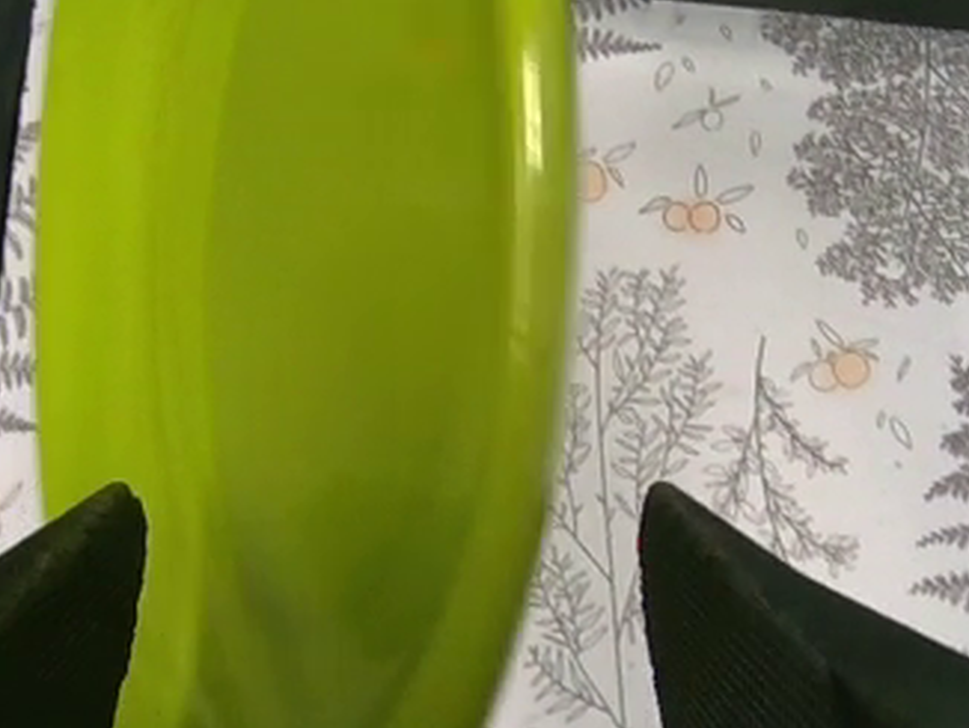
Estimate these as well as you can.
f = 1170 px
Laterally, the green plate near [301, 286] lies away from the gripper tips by 1.1 cm to the left.
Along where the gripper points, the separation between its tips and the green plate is 1.8 cm.
